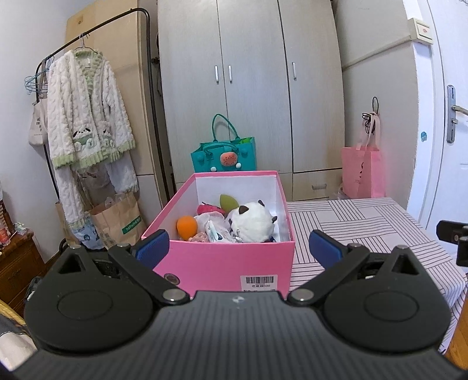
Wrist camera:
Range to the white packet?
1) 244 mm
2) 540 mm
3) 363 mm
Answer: 3)
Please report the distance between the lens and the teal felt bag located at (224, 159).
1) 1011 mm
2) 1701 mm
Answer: 1)
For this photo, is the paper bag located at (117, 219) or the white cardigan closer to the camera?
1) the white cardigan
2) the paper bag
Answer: 1)
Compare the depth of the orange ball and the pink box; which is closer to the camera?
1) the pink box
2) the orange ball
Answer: 1)
